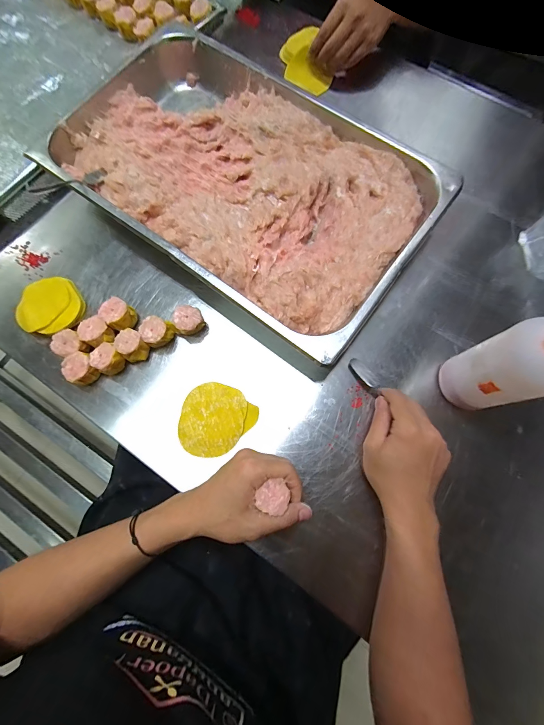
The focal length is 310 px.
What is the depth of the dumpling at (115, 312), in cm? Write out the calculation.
Edge pixels: (103, 302), (134, 327)
True span ≈ 5.4 cm
Span in the image = √((134 − 103)² + (327 − 302)²) = 40 px
Distance = focal length × true span / span in the image = 310 × 5.4 / 40 = 41.9 cm
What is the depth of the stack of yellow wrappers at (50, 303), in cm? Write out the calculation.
Edge pixels: (16, 308), (85, 308)
True span ≈ 9.8 cm
Span in the image = 85 − 16 = 69 px
Distance = focal length × true span / span in the image = 310 × 9.8 / 69 = 44.0 cm
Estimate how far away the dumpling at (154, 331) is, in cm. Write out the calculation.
Edge pixels: (138, 332), (175, 332)
True span ≈ 5.1 cm
Span in the image = 175 − 138 = 37 px
Distance = focal length × true span / span in the image = 310 × 5.1 / 37 = 42.7 cm
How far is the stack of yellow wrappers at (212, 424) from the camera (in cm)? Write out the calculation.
Edge pixels: (178, 420), (257, 420)
True span ≈ 10.1 cm
Span in the image = 257 − 178 = 79 px
Distance = focal length × true span / span in the image = 310 × 10.1 / 79 = 39.6 cm
